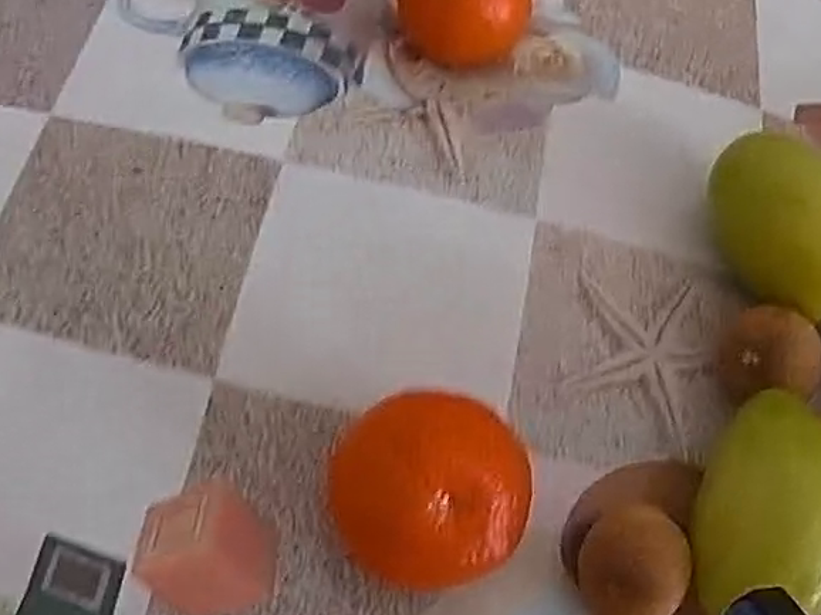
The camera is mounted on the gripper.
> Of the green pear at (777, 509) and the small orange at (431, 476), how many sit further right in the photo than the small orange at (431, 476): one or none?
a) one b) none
a
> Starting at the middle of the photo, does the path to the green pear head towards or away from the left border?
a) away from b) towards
a
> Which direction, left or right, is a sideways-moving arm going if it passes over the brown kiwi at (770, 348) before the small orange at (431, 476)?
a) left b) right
a
